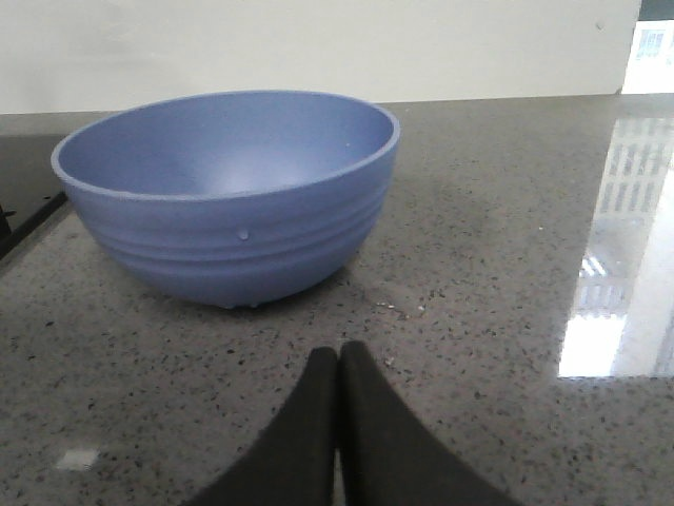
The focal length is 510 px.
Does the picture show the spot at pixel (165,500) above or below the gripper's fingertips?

Below.

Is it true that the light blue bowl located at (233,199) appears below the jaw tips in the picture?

No.

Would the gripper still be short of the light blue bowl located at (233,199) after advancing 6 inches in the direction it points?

No.

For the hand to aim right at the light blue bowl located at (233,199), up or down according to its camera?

Up.

